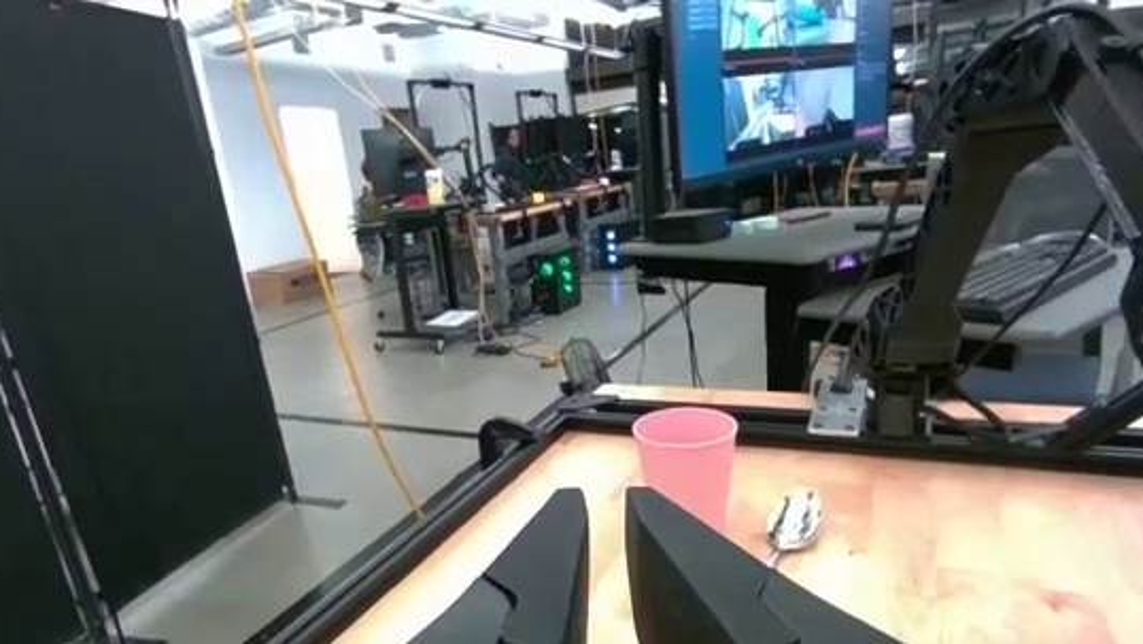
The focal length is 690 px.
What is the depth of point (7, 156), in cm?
182.1
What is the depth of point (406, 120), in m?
5.128
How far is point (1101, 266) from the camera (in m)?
0.984
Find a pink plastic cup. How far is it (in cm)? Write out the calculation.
Pixel: (687, 466)
Edge pixels: (640, 462), (729, 472)
Size in the image = sqrt((729 - 640)**2 + (472 - 462)**2) = 90 px
True size ~ 6.9 cm
Depth = focal length * true size / size in the image = 690 * 6.9 / 90 = 52.9 cm
